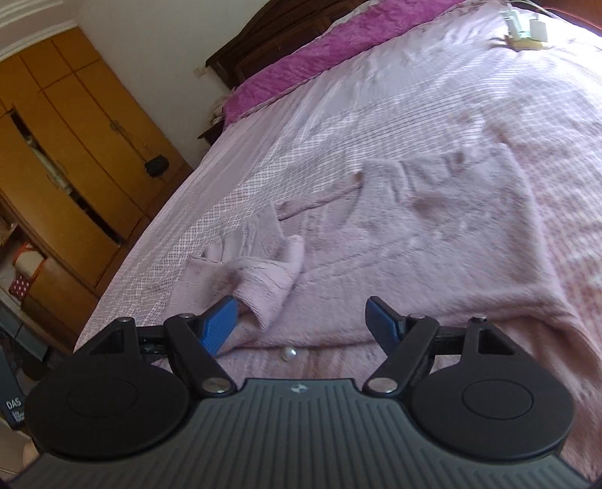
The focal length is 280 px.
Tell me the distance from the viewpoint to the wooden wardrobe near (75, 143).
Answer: 1.618 meters
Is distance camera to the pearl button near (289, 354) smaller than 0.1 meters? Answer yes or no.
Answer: no
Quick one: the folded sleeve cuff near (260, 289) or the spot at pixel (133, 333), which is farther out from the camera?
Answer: the folded sleeve cuff near (260, 289)
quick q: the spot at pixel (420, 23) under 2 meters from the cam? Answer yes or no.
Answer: yes
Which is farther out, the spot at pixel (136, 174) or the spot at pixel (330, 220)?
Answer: the spot at pixel (136, 174)
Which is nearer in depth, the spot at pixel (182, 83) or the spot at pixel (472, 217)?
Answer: the spot at pixel (472, 217)
